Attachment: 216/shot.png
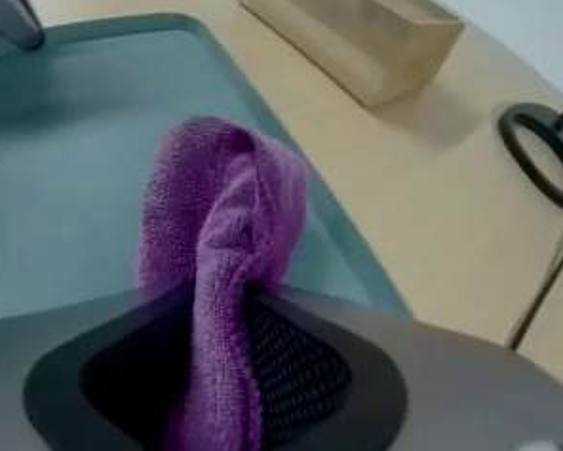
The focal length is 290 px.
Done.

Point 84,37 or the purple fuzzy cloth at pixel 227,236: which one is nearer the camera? purple fuzzy cloth at pixel 227,236
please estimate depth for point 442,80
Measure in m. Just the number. 0.297
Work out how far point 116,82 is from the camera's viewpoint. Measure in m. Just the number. 0.169
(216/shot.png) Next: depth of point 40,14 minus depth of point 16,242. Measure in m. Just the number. 0.073
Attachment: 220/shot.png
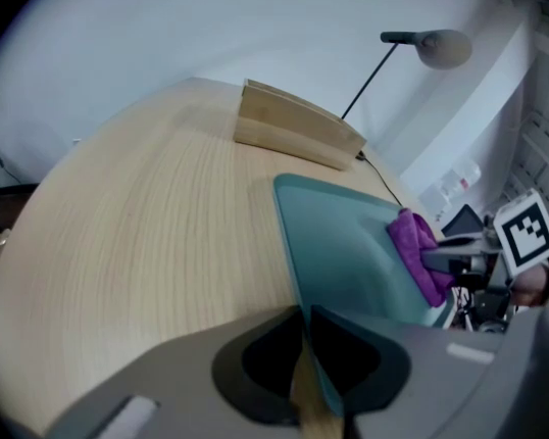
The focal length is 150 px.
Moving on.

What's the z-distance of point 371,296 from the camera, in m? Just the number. 0.127
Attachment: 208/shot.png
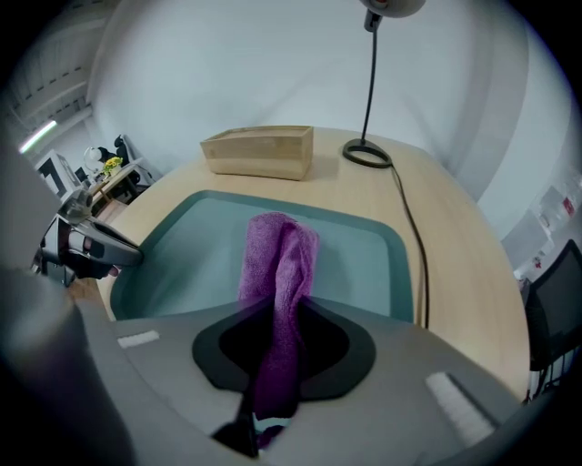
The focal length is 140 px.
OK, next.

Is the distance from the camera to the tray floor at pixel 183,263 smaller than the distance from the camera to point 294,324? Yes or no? no
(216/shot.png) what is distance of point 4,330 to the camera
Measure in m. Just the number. 0.051
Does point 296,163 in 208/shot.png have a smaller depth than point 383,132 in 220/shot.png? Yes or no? yes
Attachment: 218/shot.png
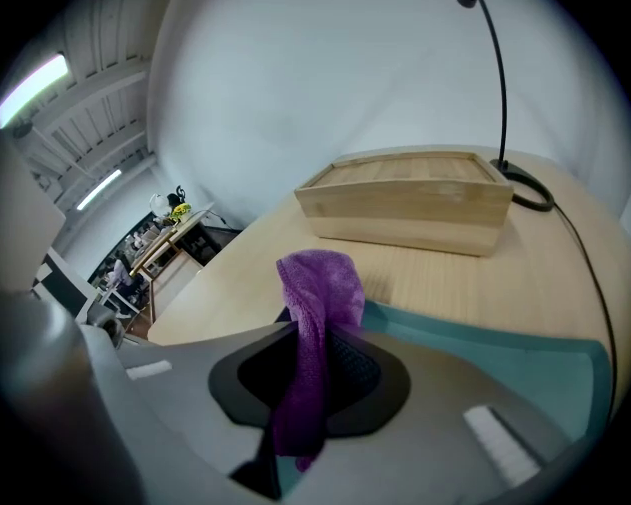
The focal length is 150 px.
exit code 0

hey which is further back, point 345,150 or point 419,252 point 345,150
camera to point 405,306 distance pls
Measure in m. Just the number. 0.118
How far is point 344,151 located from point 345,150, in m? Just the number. 0.007
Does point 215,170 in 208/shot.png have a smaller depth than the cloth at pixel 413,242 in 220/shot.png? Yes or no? no
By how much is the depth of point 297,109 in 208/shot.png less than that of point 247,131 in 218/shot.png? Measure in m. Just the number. 0.197
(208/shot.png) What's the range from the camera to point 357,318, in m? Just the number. 0.064
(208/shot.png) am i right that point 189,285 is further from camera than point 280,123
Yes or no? no
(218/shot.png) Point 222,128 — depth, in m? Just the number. 0.823
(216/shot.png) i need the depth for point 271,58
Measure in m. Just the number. 0.230
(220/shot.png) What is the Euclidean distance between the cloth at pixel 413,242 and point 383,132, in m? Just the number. 0.995
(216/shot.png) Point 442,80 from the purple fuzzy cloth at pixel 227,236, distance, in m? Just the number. 0.333
